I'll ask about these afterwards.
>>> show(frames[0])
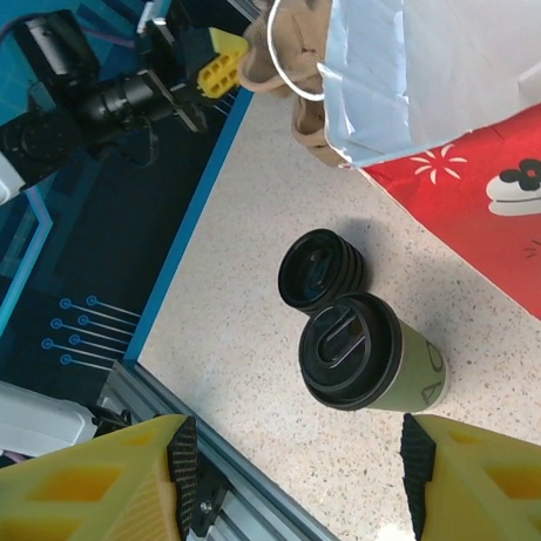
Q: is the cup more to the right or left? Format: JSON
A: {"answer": "right"}
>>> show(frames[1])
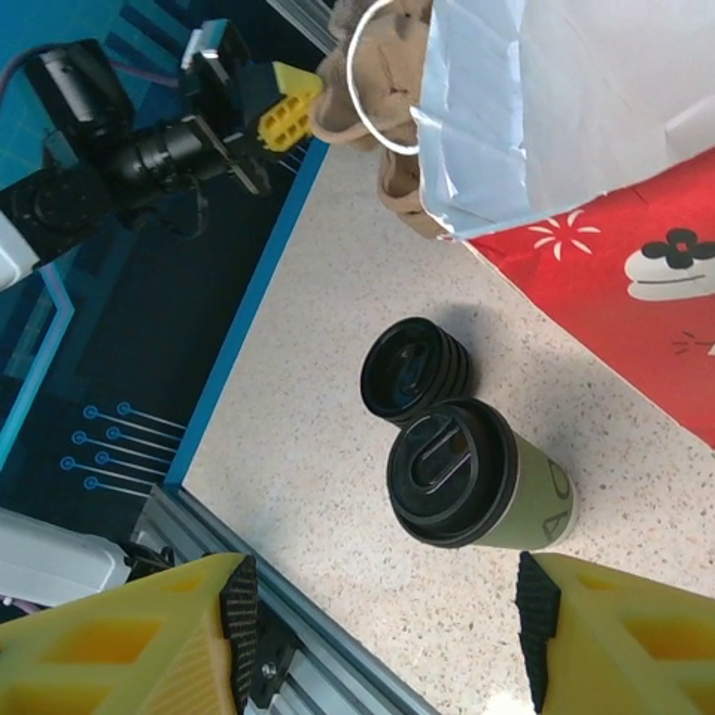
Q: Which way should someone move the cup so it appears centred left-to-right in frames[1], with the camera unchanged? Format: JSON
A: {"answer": "left"}
